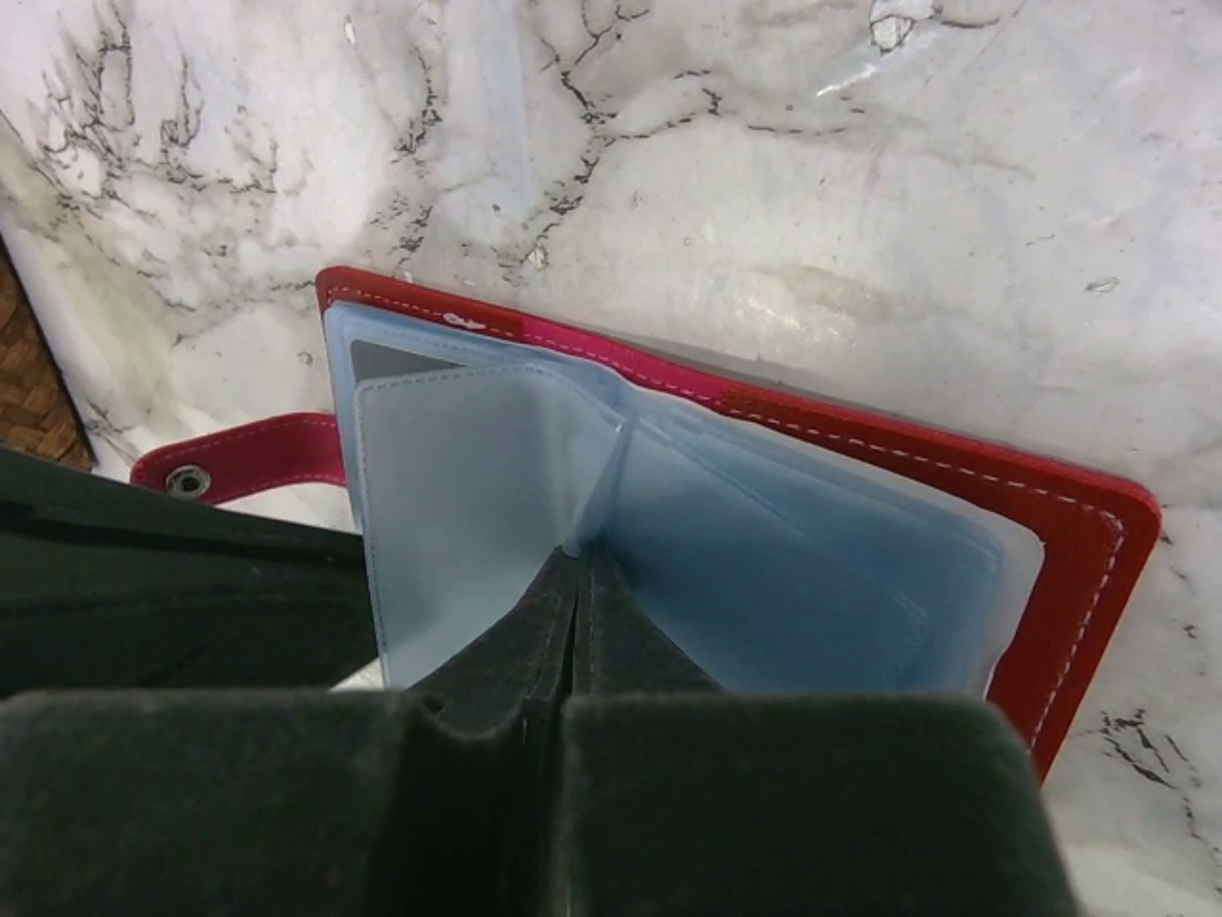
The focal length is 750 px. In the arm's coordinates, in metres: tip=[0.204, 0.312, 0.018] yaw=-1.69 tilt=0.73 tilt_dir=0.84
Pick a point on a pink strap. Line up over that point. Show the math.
Pink strap: at (235, 463)
Spot straight below the gripper: (602, 548)
Error right in the image ≈ -0.082 m
Error up in the image ≈ 0.008 m
Image right, in the arm's axes = (cos(yaw), sin(yaw)) = (cos(-1.69), sin(-1.69)) = (-0.119, -0.993)
Image up, in the arm's axes = (-sin(yaw), cos(yaw)) = (0.993, -0.119)
Move = error right × image right + error up × image up = -0.082 × (-0.119, -0.993) + 0.008 × (0.993, -0.119) = (0.018, 0.080) m
Goal = tip + move = (0.204, 0.312) + (0.018, 0.080) = (0.222, 0.392) m
Distance to move = √(0.018² + 0.080²) = 0.082 m
Already lined up (within 0.02 m)? 0.082 ≥ 0.02, so no
